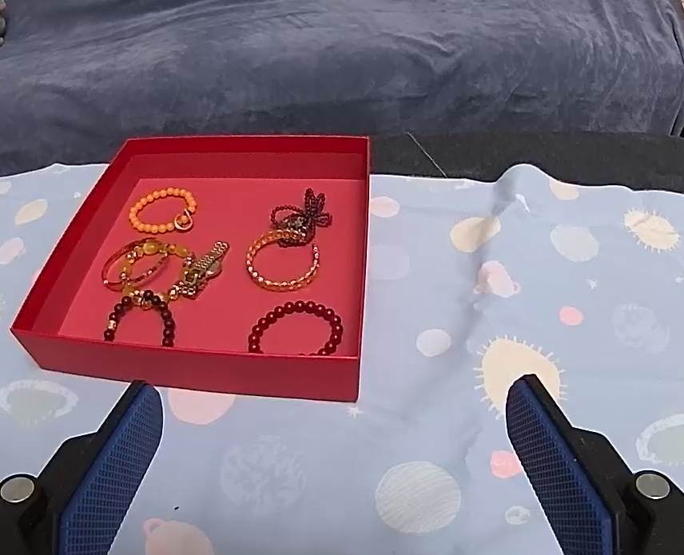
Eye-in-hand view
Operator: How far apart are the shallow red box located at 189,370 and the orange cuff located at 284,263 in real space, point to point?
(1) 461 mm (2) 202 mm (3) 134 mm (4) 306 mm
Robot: 3
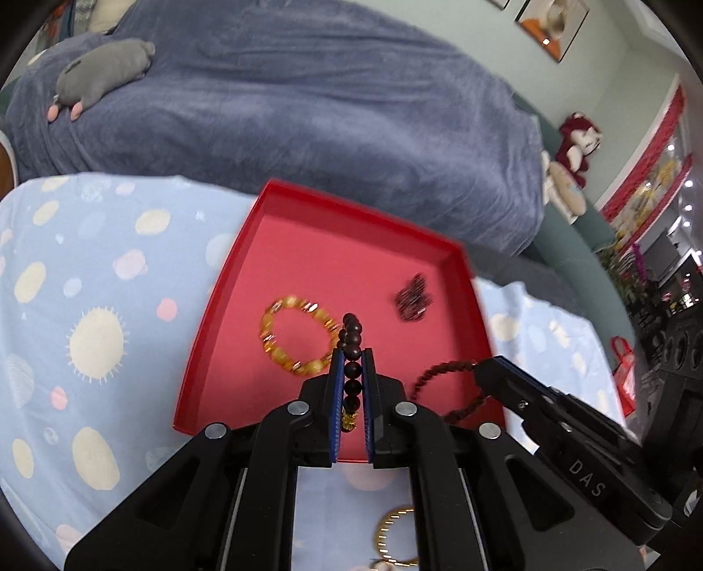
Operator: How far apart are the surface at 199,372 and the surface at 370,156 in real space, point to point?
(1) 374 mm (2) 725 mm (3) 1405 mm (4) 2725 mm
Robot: 2
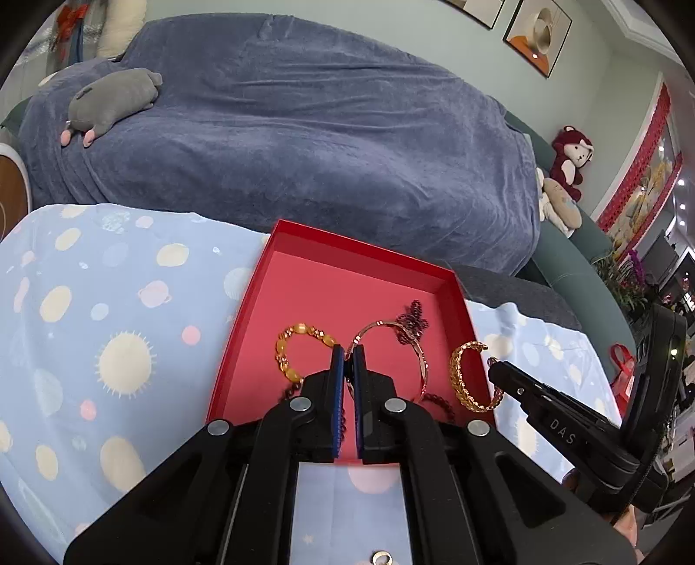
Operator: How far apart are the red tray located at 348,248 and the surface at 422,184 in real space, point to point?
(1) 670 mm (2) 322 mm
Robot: 1
